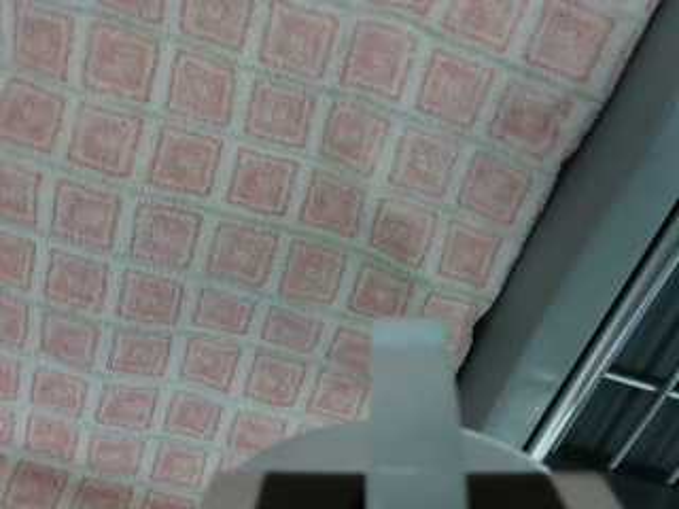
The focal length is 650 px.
camera range gap pixel x=119, y=440 over pixel x=168, y=45: 5cm.
pixel x=187, y=344 distance to camera: 21cm.
depth reading for pixel x=47, y=71: 18cm.
farther object (pixel x=47, y=321 | pixel x=215, y=39): Pixel x=47, y=321.
distance pixel x=168, y=45 to pixel x=47, y=321: 9cm.
